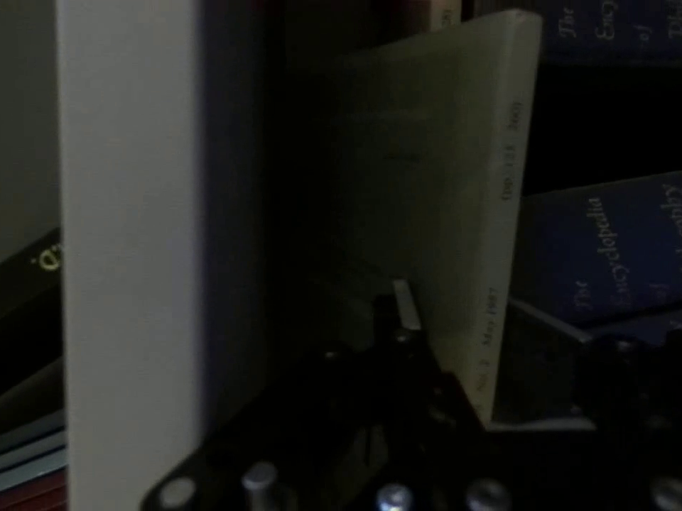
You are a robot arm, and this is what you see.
Query: Estimate the camera's range to the spot at x=50, y=41. (Unit: inches) Digits only.
Result: 15
Query: Estimate the distance from the camera to the spot at x=178, y=123. (Unit: inches) Digits only.
Result: 3
Query: Is it the spot at x=98, y=381 or the spot at x=645, y=254 that's closer to the camera?
Result: spot at x=98, y=381
